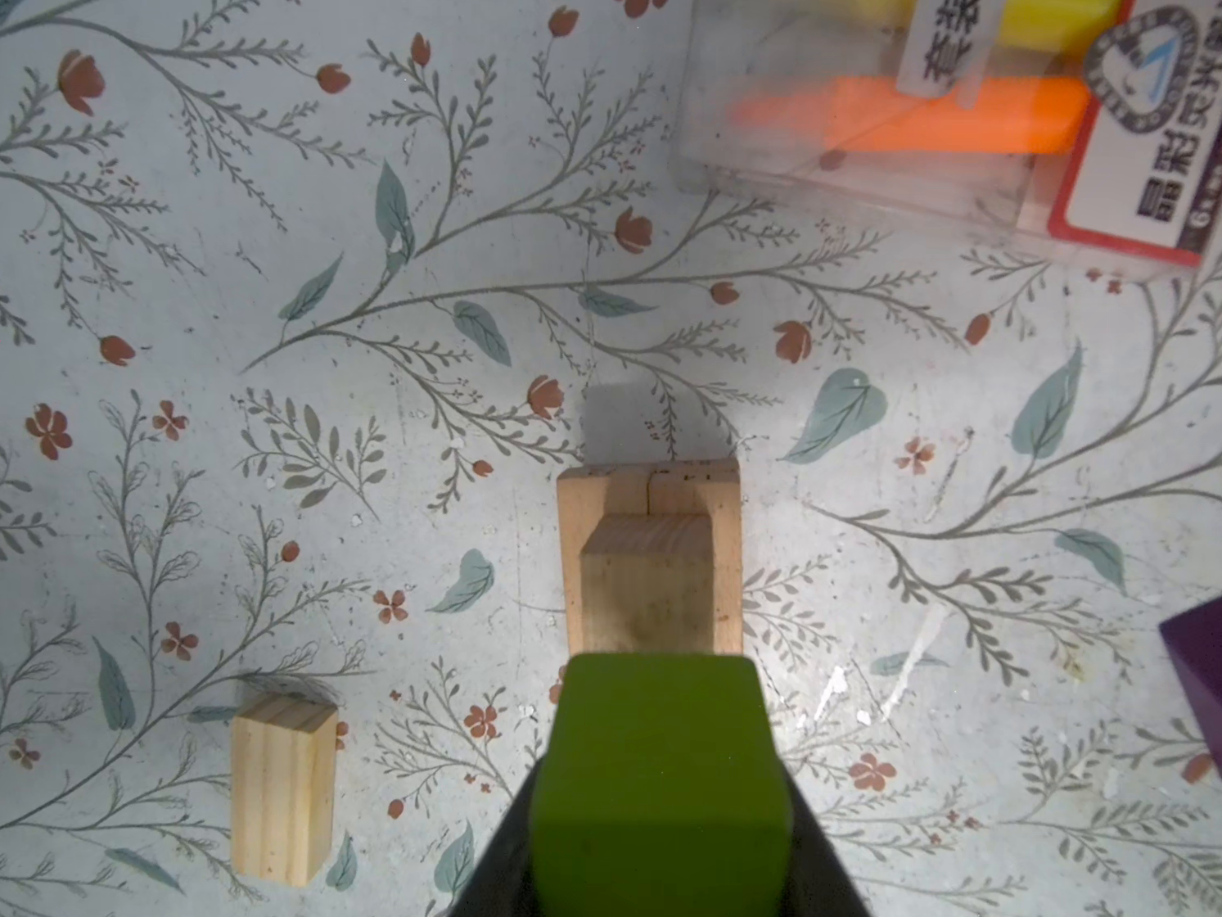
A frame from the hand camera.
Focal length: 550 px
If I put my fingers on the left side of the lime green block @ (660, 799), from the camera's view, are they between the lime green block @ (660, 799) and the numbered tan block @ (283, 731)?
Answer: yes
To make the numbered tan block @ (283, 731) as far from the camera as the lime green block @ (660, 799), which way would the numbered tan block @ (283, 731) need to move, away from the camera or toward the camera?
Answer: toward the camera
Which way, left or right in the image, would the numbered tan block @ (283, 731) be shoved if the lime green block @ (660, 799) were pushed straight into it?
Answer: left
